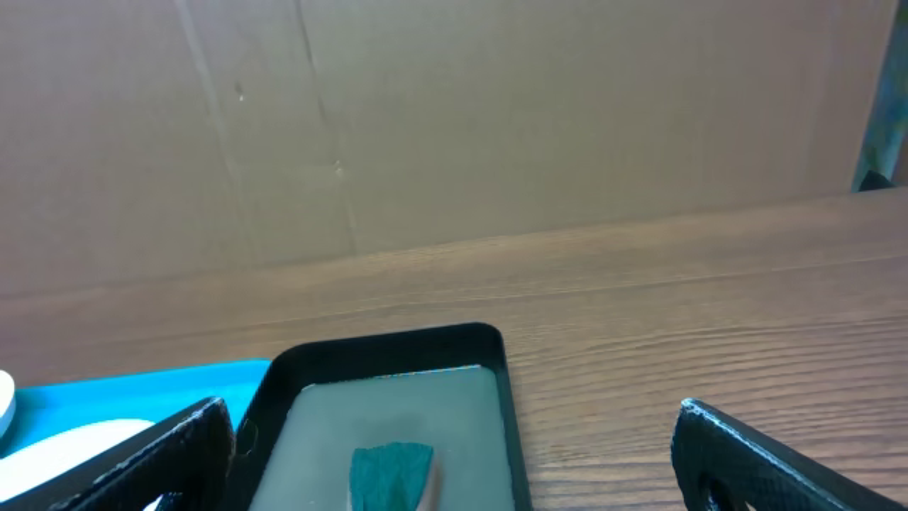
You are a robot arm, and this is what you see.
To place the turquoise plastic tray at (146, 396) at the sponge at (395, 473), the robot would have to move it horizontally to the right in the image.
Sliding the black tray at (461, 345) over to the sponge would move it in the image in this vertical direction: down.
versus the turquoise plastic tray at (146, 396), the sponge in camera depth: closer
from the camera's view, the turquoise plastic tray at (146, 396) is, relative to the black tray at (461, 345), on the left.
